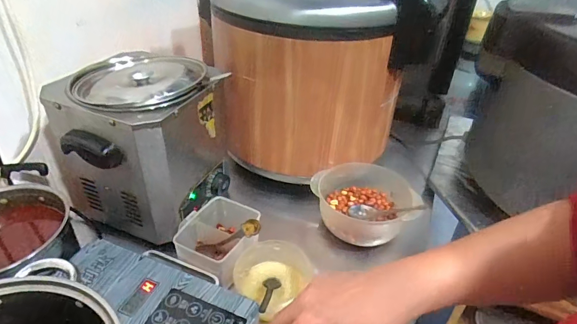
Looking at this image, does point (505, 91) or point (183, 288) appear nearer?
point (183, 288)

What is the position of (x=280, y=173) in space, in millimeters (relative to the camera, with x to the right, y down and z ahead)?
(-15, 23, 760)

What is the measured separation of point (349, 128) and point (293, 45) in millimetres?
218

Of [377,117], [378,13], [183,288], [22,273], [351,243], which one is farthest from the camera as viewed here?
[377,117]

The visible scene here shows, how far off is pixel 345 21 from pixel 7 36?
0.532m

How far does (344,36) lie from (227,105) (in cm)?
27.2

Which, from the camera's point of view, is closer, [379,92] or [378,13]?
[378,13]

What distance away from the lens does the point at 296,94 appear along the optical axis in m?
0.648

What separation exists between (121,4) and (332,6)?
651mm

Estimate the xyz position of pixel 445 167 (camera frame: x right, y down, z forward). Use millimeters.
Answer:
(341, 12, 831)

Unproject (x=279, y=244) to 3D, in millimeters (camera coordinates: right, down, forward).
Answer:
(-14, 131, 603)

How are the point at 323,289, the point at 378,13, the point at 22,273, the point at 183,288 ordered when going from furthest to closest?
the point at 378,13 → the point at 183,288 → the point at 22,273 → the point at 323,289

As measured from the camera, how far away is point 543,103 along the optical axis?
579mm

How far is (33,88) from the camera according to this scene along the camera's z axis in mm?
664

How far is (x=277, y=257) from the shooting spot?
609 mm

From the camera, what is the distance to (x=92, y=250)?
21.86 inches

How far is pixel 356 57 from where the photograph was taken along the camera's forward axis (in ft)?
2.023

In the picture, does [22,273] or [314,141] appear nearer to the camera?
[22,273]

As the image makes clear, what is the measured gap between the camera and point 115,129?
51.2 cm

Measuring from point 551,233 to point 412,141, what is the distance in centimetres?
65.3

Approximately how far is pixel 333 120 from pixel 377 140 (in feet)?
0.359

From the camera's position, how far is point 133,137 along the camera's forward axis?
50.8cm

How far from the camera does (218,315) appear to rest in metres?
0.478
